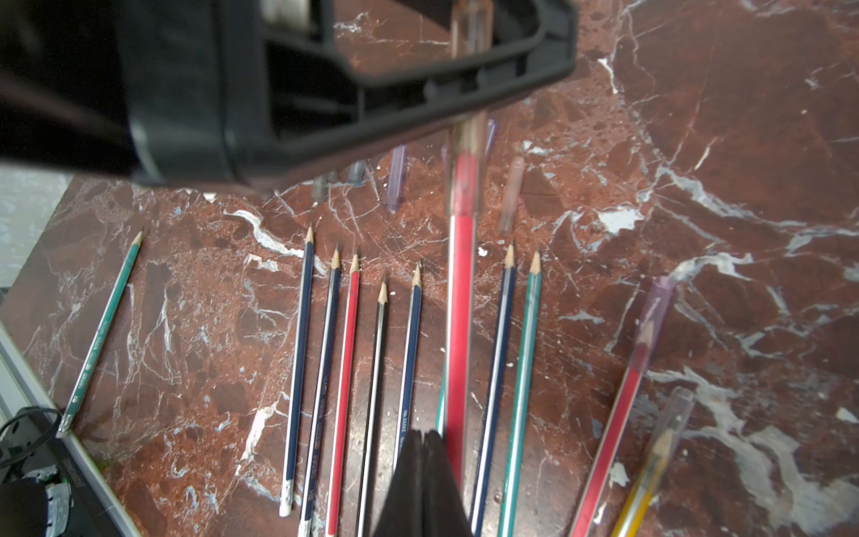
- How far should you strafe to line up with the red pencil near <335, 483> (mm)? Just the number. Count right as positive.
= -52
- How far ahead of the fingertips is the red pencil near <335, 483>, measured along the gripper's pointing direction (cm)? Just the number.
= 4.7
